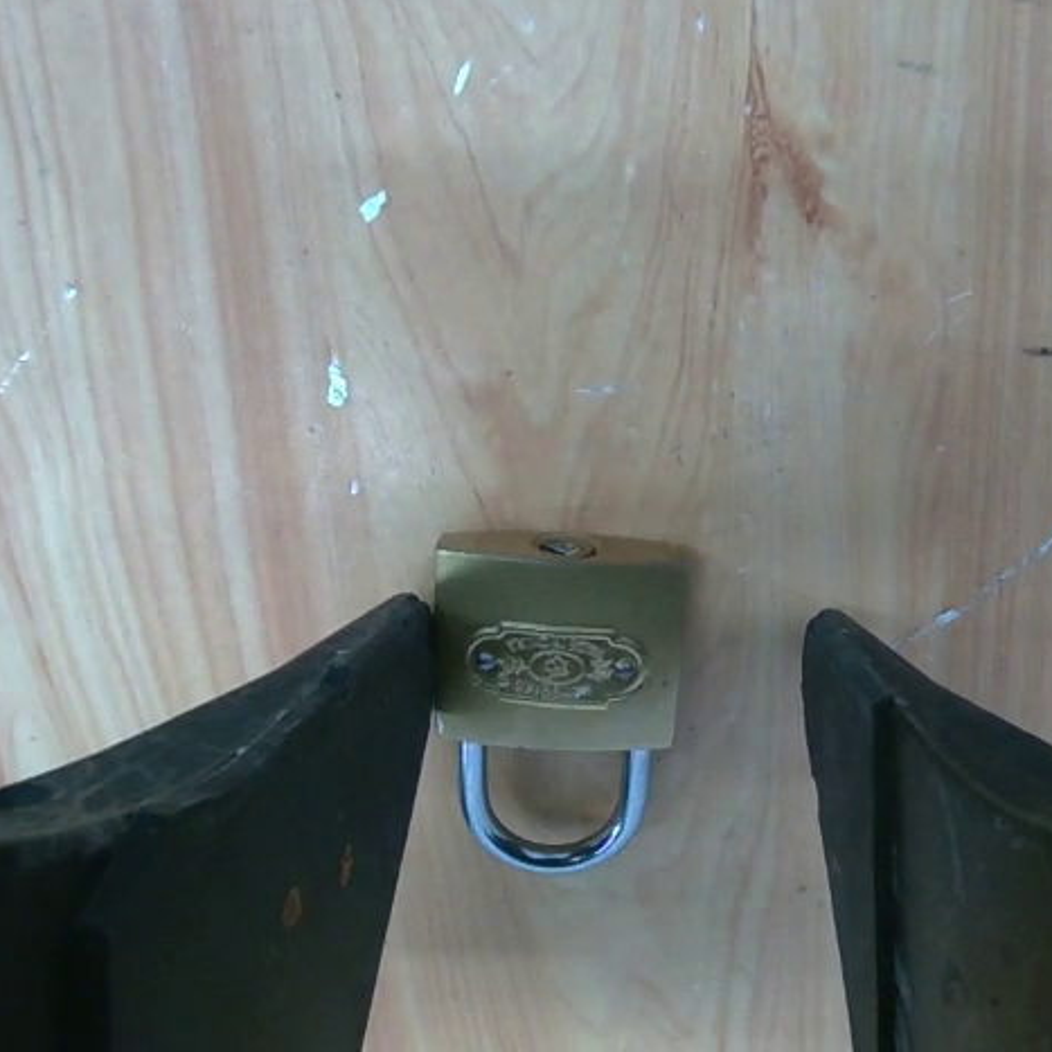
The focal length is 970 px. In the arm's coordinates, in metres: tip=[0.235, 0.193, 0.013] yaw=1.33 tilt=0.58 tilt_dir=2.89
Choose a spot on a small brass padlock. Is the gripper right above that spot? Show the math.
Small brass padlock: pixel (559, 602)
Going straight down, the gripper lands at: (613, 622)
Offset right in the picture ≈ -0.007 m
Offset up in the picture ≈ 0.007 m
Picture right, in the arm's axes = (cos(yaw), sin(yaw)) = (cos(1.33), sin(1.33)) = (0.238, 0.971)
Picture up, in the arm's axes = (-sin(yaw), cos(yaw)) = (-0.971, 0.238)
Move = offset right × picture right + offset up × picture up = -0.007 × (0.238, 0.971) + 0.007 × (-0.971, 0.238) = (-0.008, -0.005) m
New position = tip + move = (0.235, 0.193) + (-0.008, -0.005) = (0.227, 0.188) m
Length of the move = √((-0.008)² + (-0.005)²) = 0.009 m
Lined up (within 0.02 m)? 0.009 < 0.02, so yes
